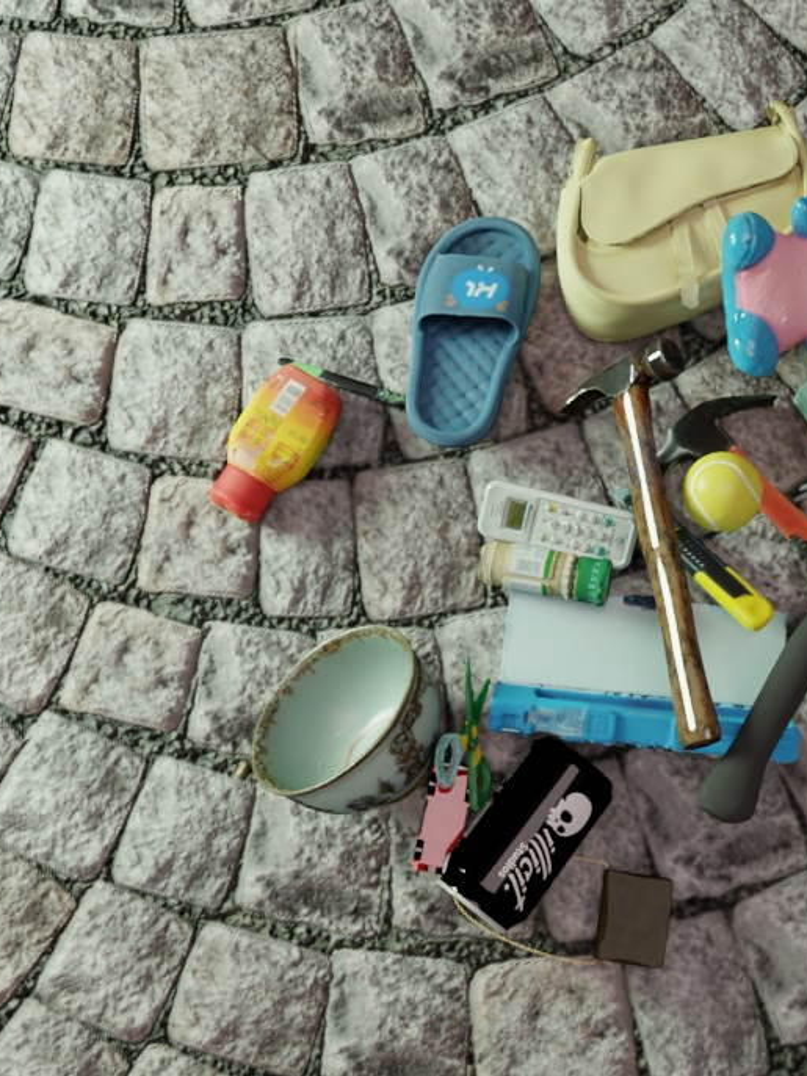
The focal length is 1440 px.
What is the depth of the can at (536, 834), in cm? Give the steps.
Edge pixels: (585, 758), (470, 911)
Real size parallel to the image plane ≈ 15.3 cm
Size in the image = √((585 - 470)² + (911 - 758)²) = 191 px
Depth = focal length × real size / size in the image = 1440 × 15.3 / 191 = 115.4 cm
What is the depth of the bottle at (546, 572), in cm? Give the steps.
Edge pixels: (479, 561), (610, 584)
Real size parallel to the image plane ≈ 11.1 cm
Size in the image = √((610 - 479)² + (584 - 561)²) = 133 px
Depth = focal length × real size / size in the image = 1440 × 11.1 / 133 = 120.2 cm
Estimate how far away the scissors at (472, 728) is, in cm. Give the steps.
Edge pixels: (470, 660), (474, 812)
Real size parallel to the image plane ≈ 12.2 cm
Size in the image = √((474 - 470)² + (812 - 660)²) = 152 px
Depth = focal length × real size / size in the image = 1440 × 12.2 / 152 = 115.6 cm
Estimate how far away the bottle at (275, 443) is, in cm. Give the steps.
Edge pixels: (319, 377), (228, 511)
Real size parallel to the image plane ≈ 13.7 cm
Size in the image = √((319 - 228)² + (511 - 377)²) = 162 px
Depth = focal length × real size / size in the image = 1440 × 13.7 / 162 = 121.8 cm
